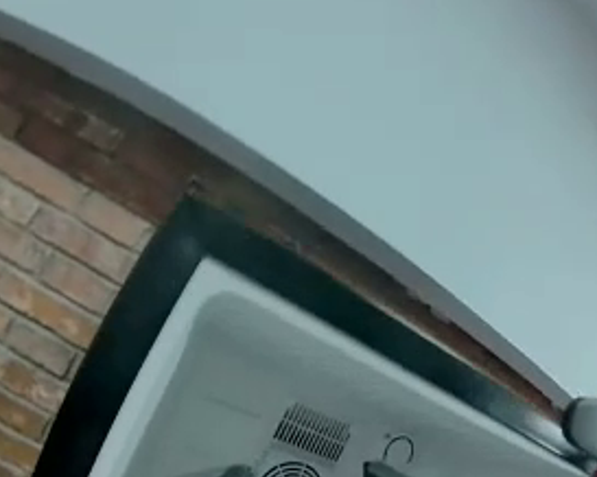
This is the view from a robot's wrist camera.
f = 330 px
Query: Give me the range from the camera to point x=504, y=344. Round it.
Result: Roughly 23in
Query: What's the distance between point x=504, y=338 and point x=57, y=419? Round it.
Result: Roughly 27in
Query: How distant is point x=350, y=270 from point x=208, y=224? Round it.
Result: Roughly 20in
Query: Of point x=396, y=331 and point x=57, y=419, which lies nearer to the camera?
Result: Point x=57, y=419
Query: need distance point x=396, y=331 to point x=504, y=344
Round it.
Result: Roughly 24in
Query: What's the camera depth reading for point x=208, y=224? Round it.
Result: Roughly 5in
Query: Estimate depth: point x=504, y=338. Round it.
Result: Roughly 22in
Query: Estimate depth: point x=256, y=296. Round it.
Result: Roughly 5in
